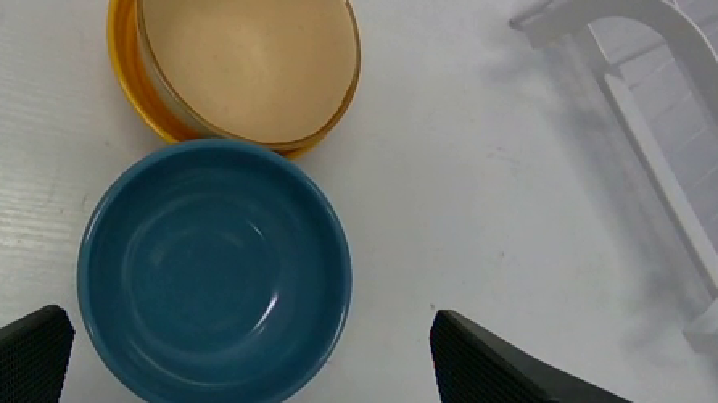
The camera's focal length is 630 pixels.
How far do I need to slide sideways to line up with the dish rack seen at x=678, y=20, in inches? Right 7.3 in.
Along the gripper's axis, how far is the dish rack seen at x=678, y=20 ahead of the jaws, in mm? 177 mm.
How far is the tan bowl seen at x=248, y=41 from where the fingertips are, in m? 0.233 m.
